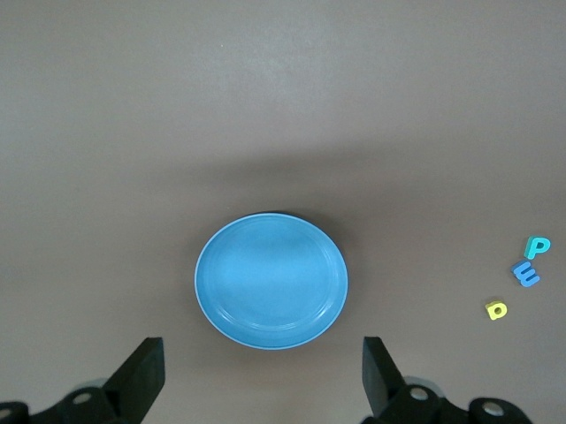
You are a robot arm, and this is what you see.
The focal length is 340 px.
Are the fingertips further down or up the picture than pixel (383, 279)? Down
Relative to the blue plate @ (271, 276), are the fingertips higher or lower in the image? Lower
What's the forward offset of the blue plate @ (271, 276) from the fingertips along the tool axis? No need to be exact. About 0.29 meters
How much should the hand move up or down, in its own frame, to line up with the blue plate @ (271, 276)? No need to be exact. Down 0.04 meters
